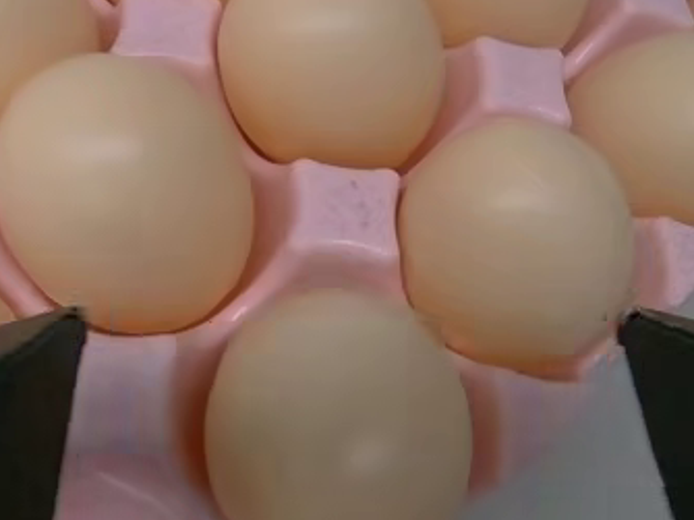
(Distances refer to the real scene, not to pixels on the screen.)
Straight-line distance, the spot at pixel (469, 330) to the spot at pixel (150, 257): 4.7 cm.
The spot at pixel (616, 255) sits 12.5 cm from the camera.
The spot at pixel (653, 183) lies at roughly 14.4 cm from the camera.
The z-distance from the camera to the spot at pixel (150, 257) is 10.7 cm.
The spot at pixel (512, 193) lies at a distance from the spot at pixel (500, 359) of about 2.5 cm.
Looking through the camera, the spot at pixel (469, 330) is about 12.2 cm away.
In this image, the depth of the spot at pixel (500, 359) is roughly 12.4 cm.
